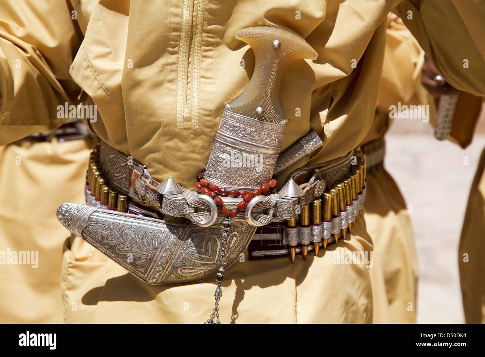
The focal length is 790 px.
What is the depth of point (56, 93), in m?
1.017
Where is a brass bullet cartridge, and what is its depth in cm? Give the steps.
Position in the image: (304, 224)
Opposite edges: (304, 260), (305, 205)
Span in pixels = √((305 - 304)² + (260 - 205)²) = 55 px
True span ≈ 6.4 cm
Distance = focal length × true span / span in pixels = 790 × 6.4 / 55 = 91.9 cm
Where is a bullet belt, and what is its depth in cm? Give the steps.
Position in the image: (263, 235)
Opposite edges: (87, 186), (358, 213)
Span in pixels = √((358 - 87)² + (213 - 186)²) = 272 px
True span ≈ 32.7 cm
Distance = focal length × true span / span in pixels = 790 × 32.7 / 272 = 95.0 cm
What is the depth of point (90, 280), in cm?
97.3
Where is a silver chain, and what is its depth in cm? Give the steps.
Position in the image: (220, 273)
Opposite edges: (213, 322), (228, 216)
Span in pixels = √((228 - 213)² + (322 - 216)²) = 107 px
True span ≈ 12.2 cm
Distance = focal length × true span / span in pixels = 790 × 12.2 / 107 = 90.1 cm
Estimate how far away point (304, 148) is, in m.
0.897
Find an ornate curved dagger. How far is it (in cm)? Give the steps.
Position in the image: (231, 139)
Opposite edges: (132, 273), (309, 46)
Span in pixels = √((309 - 132)² + (273 - 46)²) = 288 px
True span ≈ 33.0 cm
Distance = focal length × true span / span in pixels = 790 × 33.0 / 288 = 90.5 cm
